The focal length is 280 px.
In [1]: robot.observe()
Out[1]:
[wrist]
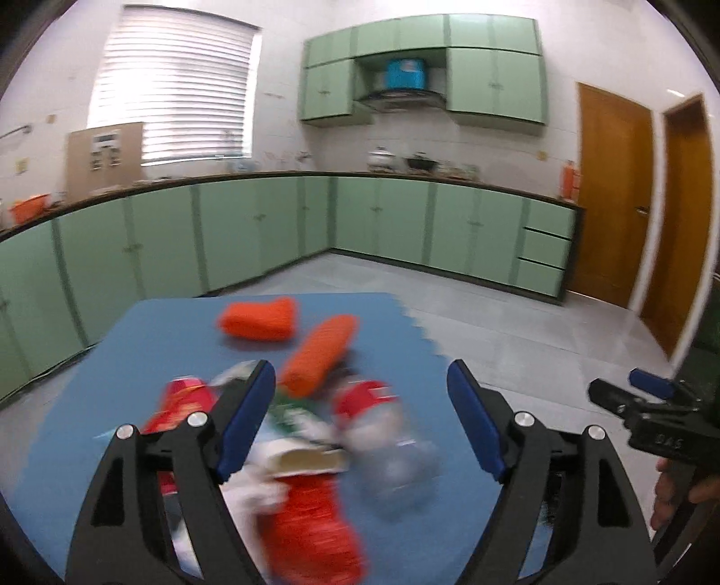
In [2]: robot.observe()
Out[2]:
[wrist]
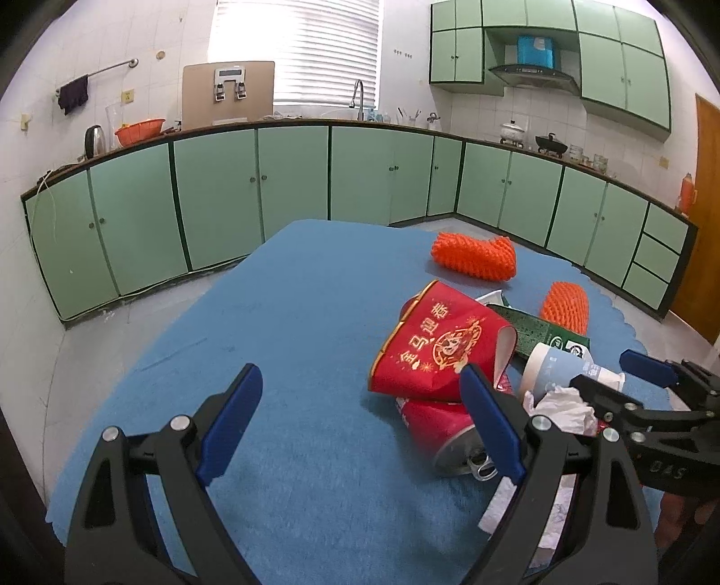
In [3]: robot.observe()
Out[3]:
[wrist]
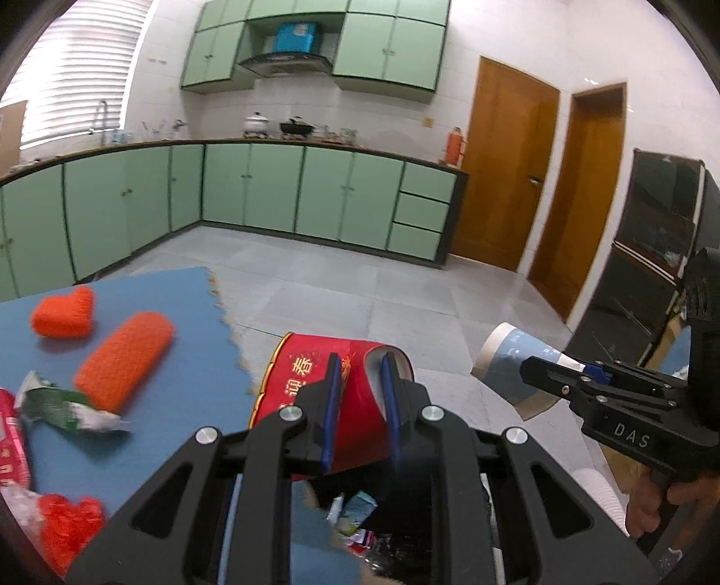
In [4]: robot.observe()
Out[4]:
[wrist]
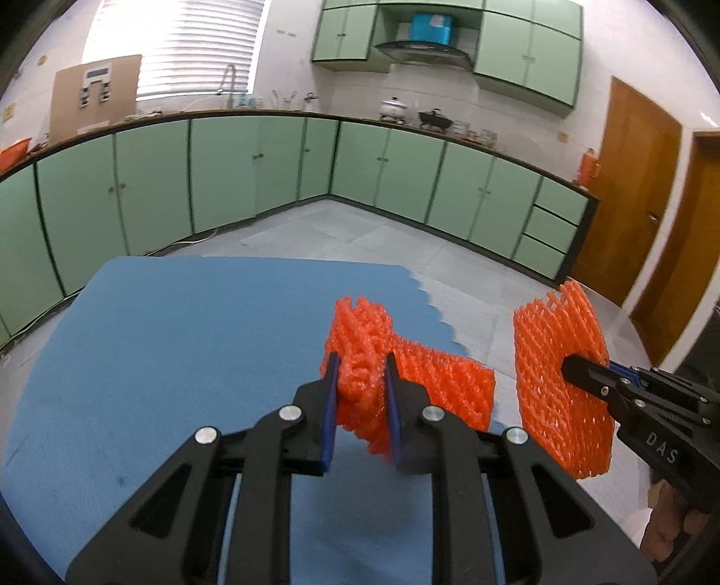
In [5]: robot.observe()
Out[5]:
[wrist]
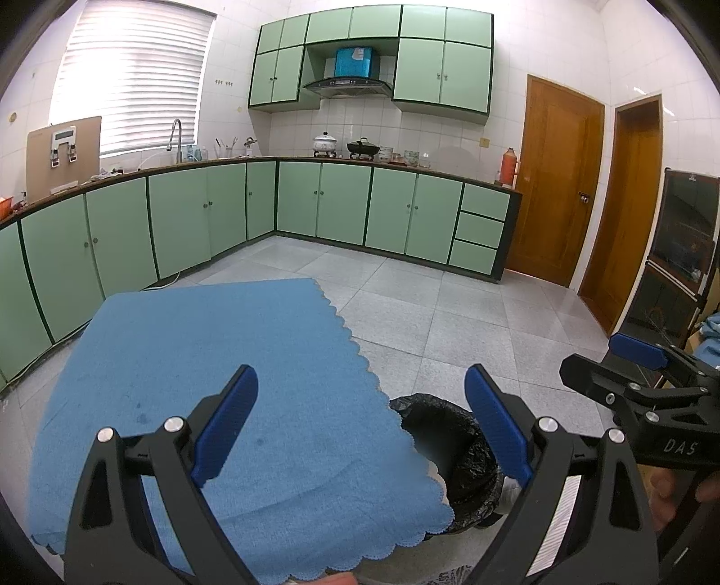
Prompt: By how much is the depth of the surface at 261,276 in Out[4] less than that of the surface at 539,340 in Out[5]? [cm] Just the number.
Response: 105.8

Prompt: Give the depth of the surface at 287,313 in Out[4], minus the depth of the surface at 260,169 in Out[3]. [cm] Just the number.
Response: -157.2

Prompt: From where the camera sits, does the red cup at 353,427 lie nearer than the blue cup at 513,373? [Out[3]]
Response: yes

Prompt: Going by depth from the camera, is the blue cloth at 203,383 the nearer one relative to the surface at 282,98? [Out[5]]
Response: yes

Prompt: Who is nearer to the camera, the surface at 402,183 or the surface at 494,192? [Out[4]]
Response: surface at 494,192

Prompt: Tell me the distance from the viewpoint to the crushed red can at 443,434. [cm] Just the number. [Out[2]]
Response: 12.9

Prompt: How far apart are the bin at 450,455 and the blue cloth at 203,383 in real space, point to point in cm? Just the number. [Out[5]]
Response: 57.4

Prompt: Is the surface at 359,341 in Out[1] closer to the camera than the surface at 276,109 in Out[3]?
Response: yes

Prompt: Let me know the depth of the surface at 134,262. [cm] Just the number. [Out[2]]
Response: 101.3

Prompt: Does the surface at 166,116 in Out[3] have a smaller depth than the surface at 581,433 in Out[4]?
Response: no

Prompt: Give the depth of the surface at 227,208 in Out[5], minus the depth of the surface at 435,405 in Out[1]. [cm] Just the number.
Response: 161.6

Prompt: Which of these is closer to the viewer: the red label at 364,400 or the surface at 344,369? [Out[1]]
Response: red label at 364,400

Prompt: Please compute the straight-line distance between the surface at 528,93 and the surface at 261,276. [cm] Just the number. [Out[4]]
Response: 224.3

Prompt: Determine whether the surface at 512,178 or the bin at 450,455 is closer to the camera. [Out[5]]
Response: bin at 450,455

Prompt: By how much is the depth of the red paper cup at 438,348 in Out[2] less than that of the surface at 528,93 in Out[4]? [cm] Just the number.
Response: 118.4

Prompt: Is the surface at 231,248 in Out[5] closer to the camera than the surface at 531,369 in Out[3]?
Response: no

